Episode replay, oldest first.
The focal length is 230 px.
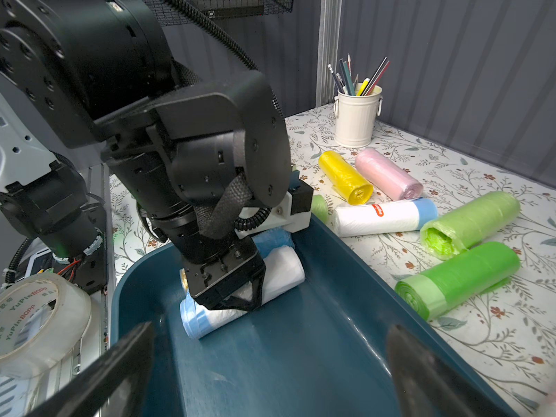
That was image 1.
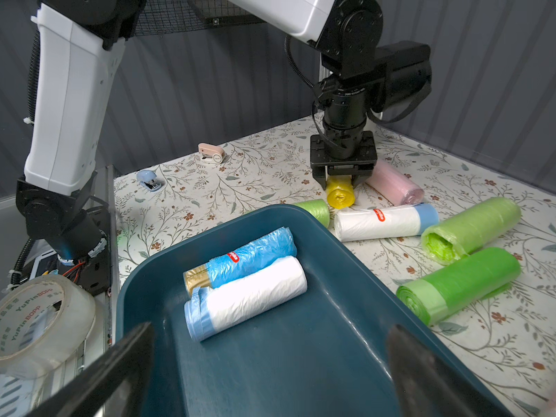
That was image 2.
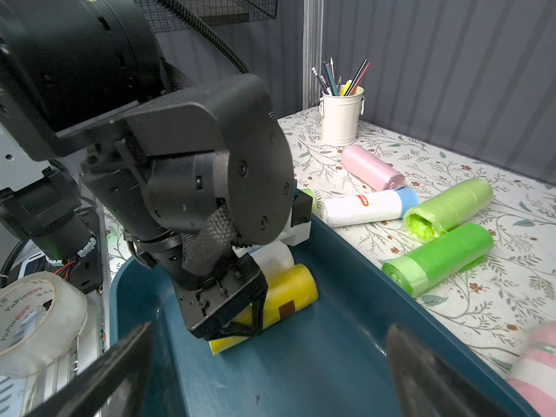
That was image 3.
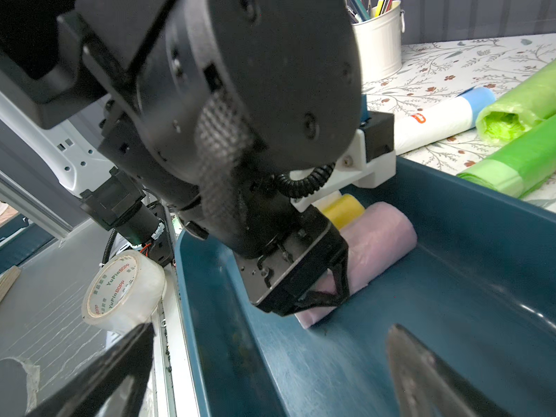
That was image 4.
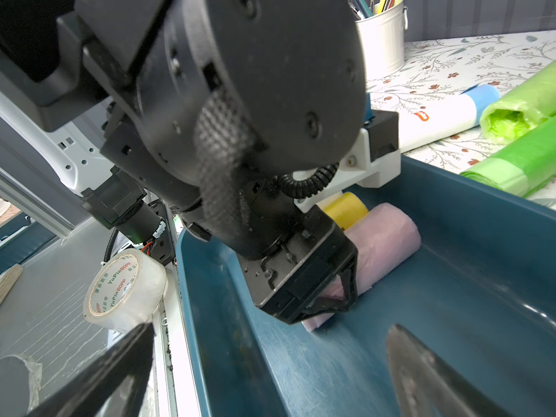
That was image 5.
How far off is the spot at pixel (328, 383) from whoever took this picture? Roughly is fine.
8 inches
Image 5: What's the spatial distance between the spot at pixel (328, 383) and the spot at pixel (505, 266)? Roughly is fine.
6 inches
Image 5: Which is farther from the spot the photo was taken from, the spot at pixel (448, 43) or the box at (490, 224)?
the spot at pixel (448, 43)
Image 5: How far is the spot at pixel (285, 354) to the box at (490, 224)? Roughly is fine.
8 inches
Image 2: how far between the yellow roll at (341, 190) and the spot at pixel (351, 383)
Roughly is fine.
10 inches
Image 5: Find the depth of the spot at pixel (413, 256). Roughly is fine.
9 inches
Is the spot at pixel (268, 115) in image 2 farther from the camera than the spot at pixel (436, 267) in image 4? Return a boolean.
true
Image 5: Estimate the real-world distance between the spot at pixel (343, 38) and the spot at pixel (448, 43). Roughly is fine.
25 inches
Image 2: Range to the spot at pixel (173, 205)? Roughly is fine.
19 inches
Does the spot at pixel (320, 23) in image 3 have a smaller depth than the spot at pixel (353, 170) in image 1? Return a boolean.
false
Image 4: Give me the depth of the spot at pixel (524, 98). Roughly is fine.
10 inches
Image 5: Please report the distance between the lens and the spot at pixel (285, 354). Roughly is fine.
9 inches
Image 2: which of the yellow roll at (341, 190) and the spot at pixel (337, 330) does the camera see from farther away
the yellow roll at (341, 190)
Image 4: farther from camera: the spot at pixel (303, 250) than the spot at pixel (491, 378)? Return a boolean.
false
